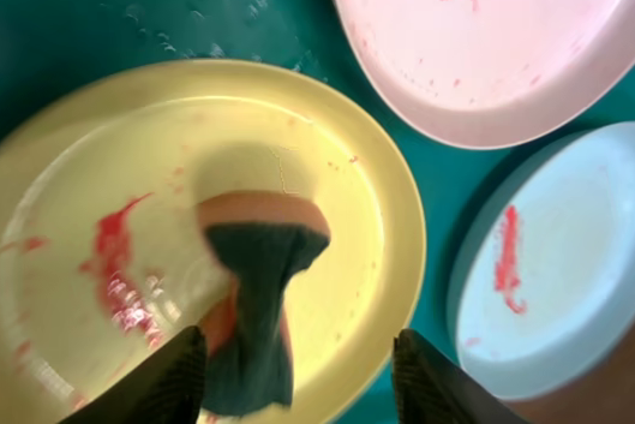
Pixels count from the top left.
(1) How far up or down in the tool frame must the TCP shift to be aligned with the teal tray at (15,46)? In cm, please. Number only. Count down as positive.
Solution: -6.5
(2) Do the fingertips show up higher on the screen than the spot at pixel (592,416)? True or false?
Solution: true
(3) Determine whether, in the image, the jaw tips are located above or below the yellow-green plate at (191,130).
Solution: below
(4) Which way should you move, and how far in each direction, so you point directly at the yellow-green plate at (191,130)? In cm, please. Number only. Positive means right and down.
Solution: [-4.1, -3.3]
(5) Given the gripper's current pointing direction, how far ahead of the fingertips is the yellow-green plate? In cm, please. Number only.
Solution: 7.7
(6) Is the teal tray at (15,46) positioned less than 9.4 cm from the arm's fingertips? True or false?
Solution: false
